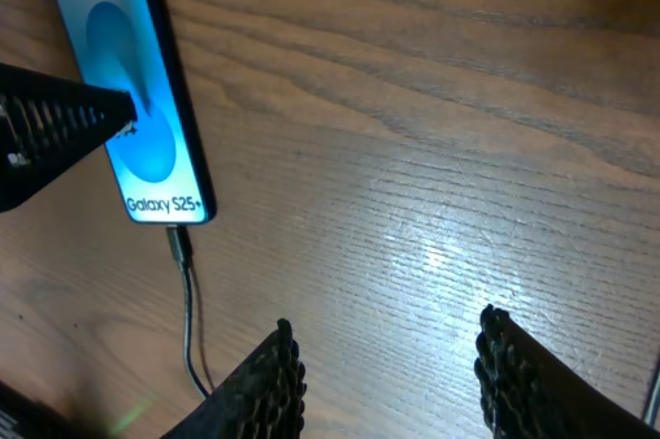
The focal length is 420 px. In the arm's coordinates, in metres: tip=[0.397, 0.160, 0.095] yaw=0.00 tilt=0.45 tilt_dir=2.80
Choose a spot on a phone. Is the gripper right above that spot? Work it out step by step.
Phone: at (112, 3)
Where the gripper would land: (474, 221)
Gap right in the image ≈ -0.197 m
Gap up in the image ≈ 0.099 m
Image right, in the arm's axes = (cos(yaw), sin(yaw)) = (cos(0.00), sin(0.00)) = (1.000, 0.000)
Image up, in the arm's axes = (-sin(yaw), cos(yaw)) = (0.000, 1.000)
Move = gap right · image right + gap up · image up = -0.197 · (1.000, 0.000) + 0.099 · (0.000, 1.000) = (-0.197, 0.099) m
New position = tip + move = (0.397, 0.160) + (-0.197, 0.099) = (0.200, 0.259) m
Length of the move = √((-0.197)² + 0.099²) = 0.220 m
Lined up (within 0.02 m)? 0.220 ≥ 0.02, so no
